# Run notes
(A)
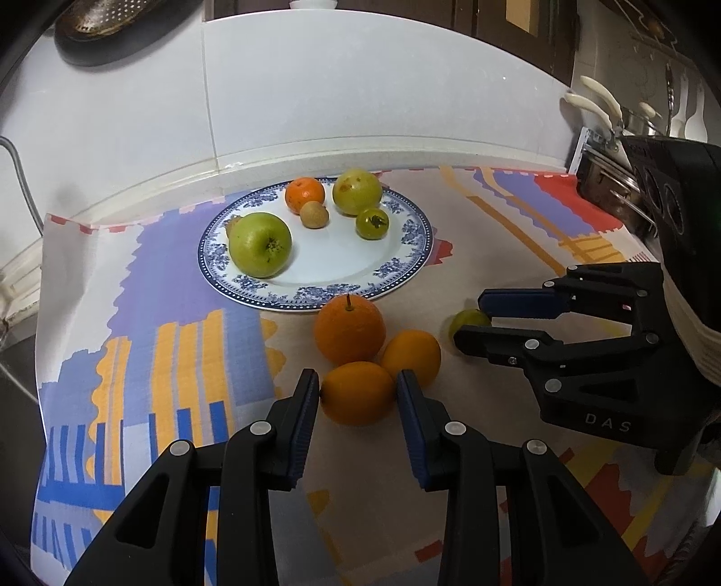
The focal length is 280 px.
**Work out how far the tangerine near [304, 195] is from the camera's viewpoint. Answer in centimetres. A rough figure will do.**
26

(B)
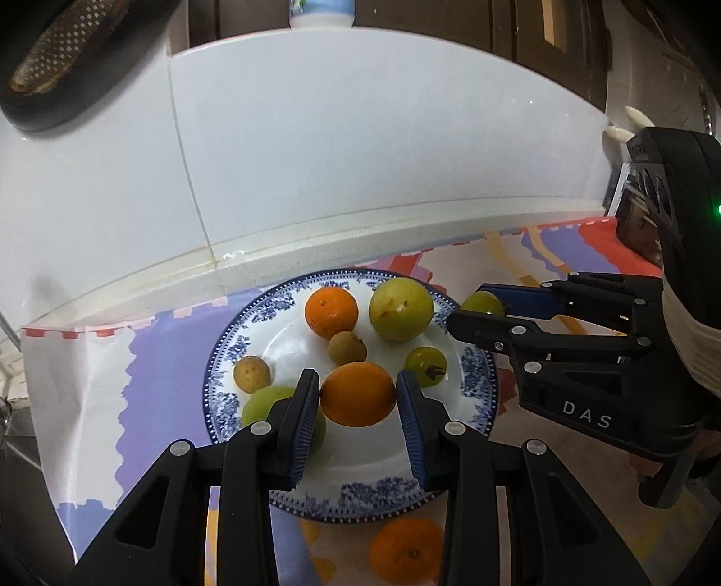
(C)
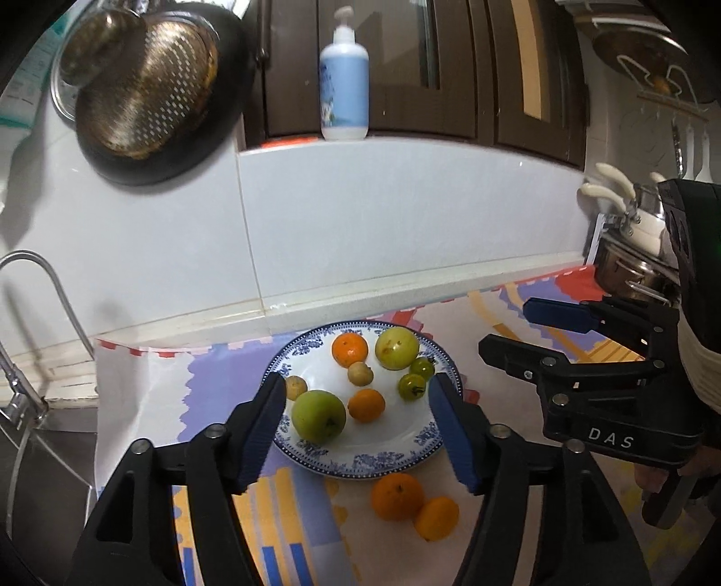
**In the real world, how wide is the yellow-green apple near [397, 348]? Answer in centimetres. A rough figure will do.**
5

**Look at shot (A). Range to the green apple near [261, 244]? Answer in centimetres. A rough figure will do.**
18

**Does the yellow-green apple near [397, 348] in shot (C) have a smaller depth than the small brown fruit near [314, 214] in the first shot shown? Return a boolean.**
false

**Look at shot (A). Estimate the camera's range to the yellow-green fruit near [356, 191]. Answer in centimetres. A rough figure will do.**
25

